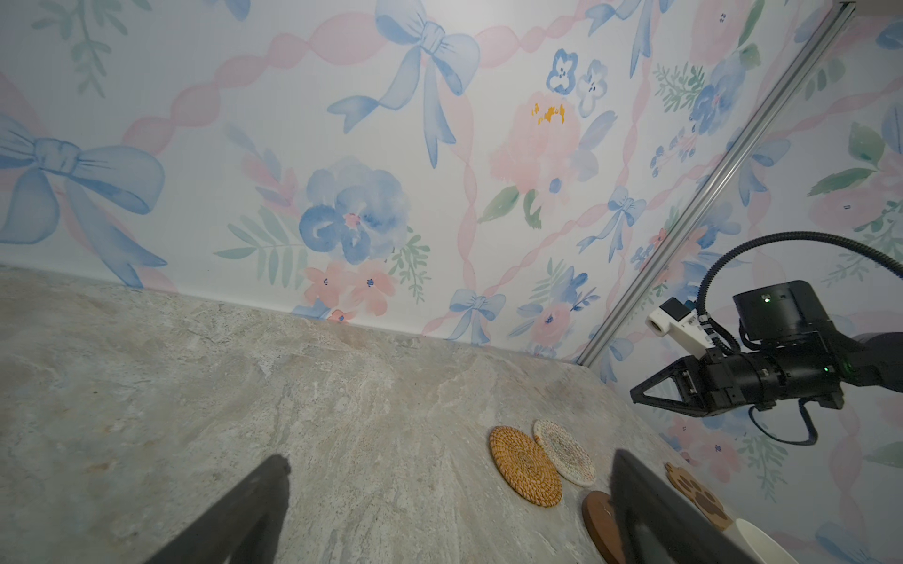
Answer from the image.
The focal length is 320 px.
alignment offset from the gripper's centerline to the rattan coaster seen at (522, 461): Right: 10.5 centimetres / down: 28.4 centimetres.
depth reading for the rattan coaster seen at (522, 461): 41.2 centimetres.
